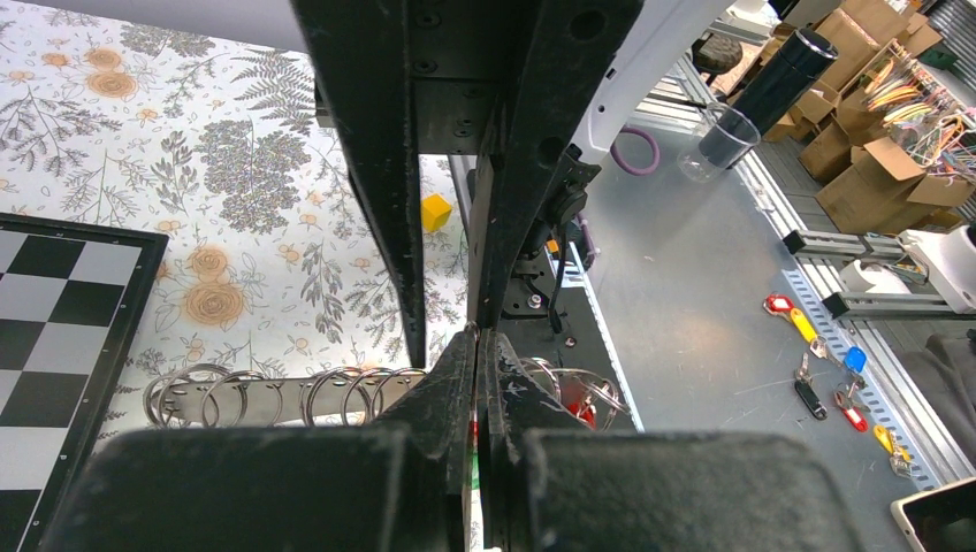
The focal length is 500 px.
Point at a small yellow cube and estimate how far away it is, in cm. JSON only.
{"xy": [435, 207], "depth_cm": 50.9}
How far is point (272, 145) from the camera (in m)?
0.514
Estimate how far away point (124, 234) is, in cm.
38.5
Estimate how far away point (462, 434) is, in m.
0.076
